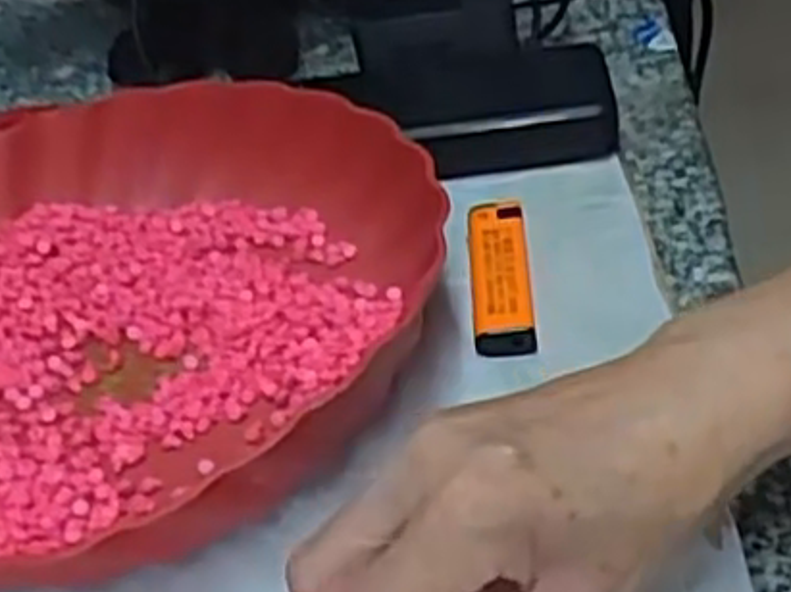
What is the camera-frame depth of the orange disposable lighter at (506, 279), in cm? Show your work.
Edges: (494, 203), (506, 357)
True size across the view ~ 6.0 cm
Size in pixels = sqrt((506 - 494)**2 + (357 - 203)**2) = 154 px
Focal length ~ 1220 px
Depth = focal length * true size / size in pixels = 1220 * 6.0 / 154 = 47.5 cm
